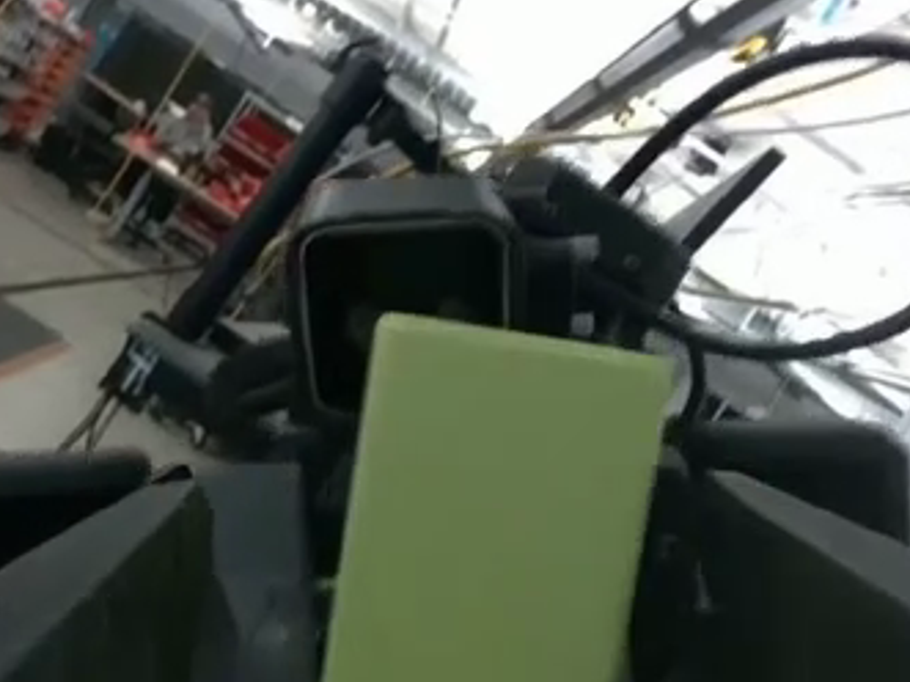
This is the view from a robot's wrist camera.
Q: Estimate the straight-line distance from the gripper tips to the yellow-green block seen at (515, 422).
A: About 2.7 cm.
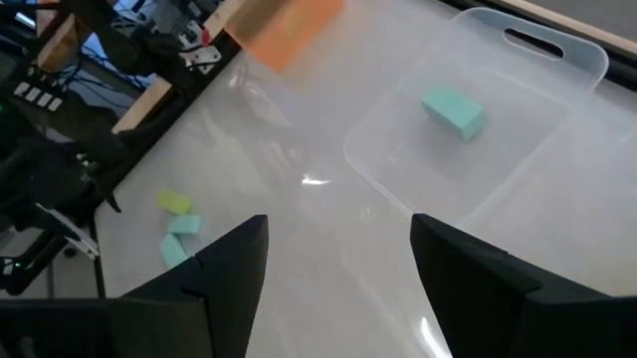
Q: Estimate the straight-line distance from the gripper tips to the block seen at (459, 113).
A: About 26.9 cm.
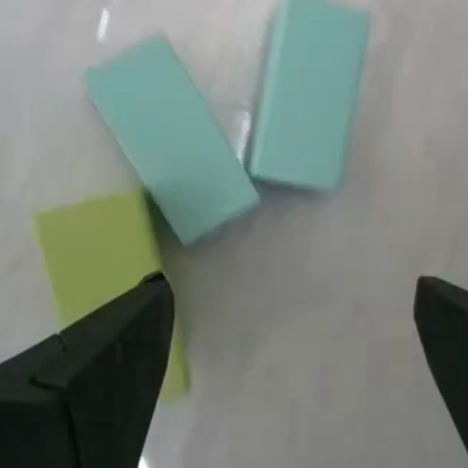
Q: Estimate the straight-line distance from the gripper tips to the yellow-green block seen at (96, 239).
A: About 5.7 cm.
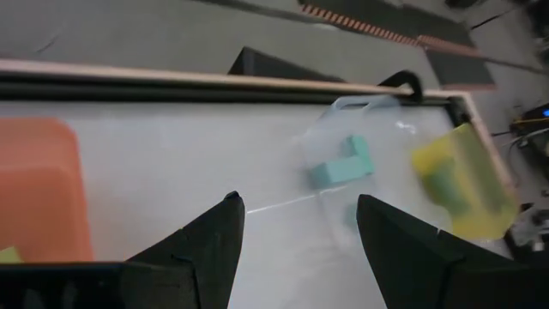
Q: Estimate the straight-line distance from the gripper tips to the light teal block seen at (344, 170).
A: About 25.9 cm.
